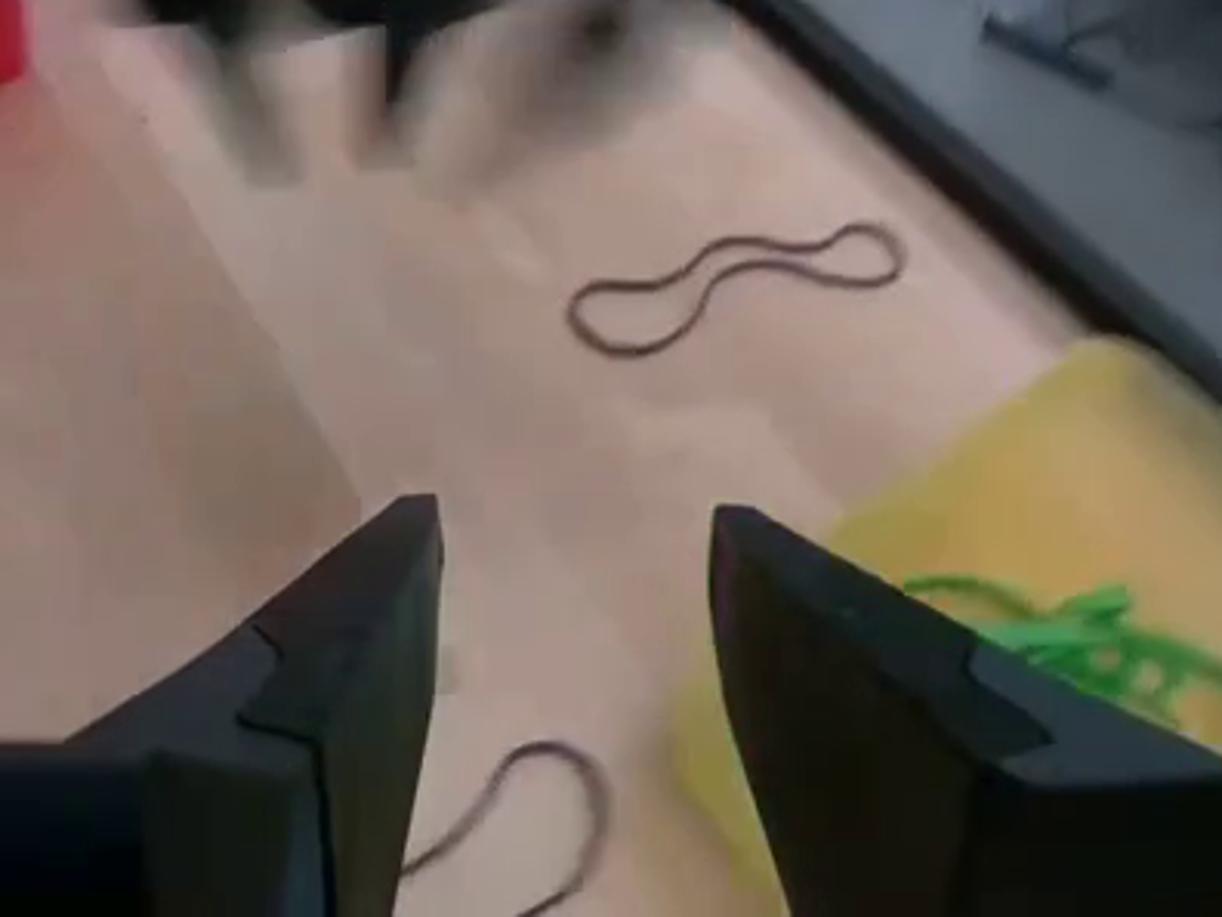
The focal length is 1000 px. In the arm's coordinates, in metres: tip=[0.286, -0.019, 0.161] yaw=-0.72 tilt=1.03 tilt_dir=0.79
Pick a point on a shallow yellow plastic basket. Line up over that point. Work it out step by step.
Shallow yellow plastic basket: pixel (1112, 486)
Spot straight below the gripper: (460, 884)
Gap right in the picture: about 0.226 m
Gap up in the picture: about 0.133 m
Picture right, in the arm's axes = (cos(yaw), sin(yaw)) = (cos(-0.72), sin(-0.72)) = (0.752, -0.659)
Picture up, in the arm's axes = (-sin(yaw), cos(yaw)) = (0.659, 0.752)
Move = gap right * picture right + gap up * picture up = 0.226 * (0.752, -0.659) + 0.133 * (0.659, 0.752) = (0.258, -0.049) m
Goal = tip + move = (0.286, -0.019) + (0.258, -0.049) = (0.544, -0.068) m
Distance to move = sqrt(0.258^2 + (-0.049)^2) = 0.263 m
Lined up before moving (within 0.02 m)? 0.263 >= 0.02, so no
